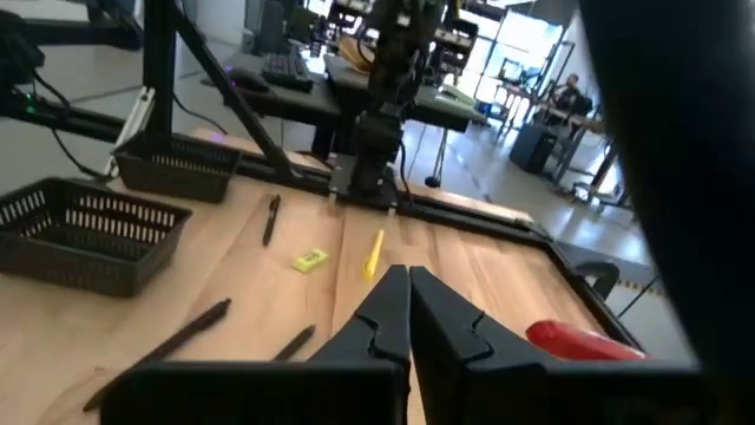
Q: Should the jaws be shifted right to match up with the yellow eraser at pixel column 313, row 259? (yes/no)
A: no
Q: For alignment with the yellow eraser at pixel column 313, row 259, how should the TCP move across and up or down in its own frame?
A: 3.5 inches to the left, 6.8 inches down
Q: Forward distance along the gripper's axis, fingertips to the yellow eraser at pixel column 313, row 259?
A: 13.6 inches
